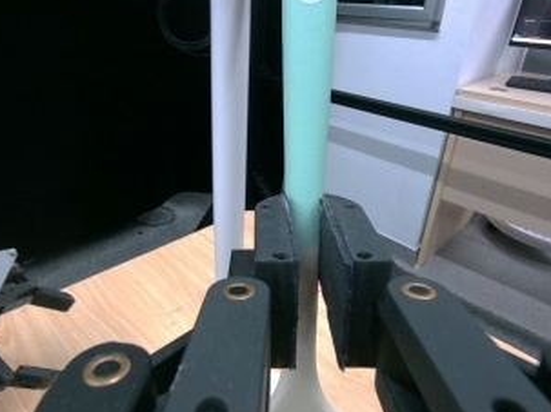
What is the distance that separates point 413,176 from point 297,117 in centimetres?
148.3

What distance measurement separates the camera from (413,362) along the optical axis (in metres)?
0.060

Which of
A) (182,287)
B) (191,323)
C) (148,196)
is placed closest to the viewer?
(191,323)

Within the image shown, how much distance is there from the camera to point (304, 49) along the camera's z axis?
0.275 ft

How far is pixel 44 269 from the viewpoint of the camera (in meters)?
1.497

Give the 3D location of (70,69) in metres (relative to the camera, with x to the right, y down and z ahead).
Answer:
(-0.684, -0.455, 1.295)

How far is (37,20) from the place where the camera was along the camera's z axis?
3.848 ft

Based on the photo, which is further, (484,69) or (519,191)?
(484,69)

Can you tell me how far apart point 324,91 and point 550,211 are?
4.651 feet

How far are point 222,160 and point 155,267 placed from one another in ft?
1.496

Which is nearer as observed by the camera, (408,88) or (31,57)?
(31,57)

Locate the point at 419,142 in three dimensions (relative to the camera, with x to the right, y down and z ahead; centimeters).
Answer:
(51.6, -22.9, 142.2)

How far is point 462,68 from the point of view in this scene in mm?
1258

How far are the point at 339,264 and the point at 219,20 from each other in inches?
5.85

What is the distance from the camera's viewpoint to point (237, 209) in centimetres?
23.0

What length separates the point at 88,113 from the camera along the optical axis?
1.402 metres

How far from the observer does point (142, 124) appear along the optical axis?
157.7cm

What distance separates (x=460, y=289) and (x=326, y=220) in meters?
1.535

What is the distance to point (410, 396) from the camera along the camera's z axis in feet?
0.221

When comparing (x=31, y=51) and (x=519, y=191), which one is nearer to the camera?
(x=31, y=51)

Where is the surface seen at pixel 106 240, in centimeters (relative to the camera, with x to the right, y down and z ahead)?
(-72.9, 14.9, 168.7)

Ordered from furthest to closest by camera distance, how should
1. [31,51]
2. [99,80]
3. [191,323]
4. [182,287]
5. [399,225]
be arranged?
[399,225], [99,80], [31,51], [182,287], [191,323]

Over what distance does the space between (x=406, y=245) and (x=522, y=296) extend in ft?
1.418
